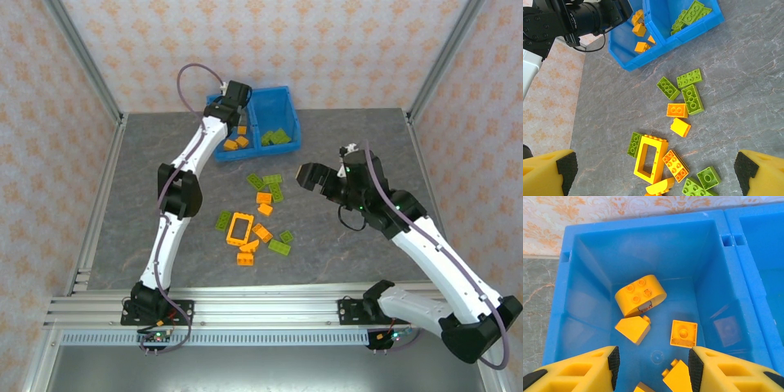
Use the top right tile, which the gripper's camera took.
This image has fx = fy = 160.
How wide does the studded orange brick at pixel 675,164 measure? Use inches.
1.4 in

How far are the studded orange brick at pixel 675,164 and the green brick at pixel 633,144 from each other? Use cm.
13.8 cm

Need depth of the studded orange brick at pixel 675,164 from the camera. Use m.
0.351 m

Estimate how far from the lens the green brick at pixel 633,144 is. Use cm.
43.9 cm

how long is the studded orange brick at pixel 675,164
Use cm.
6.1 cm

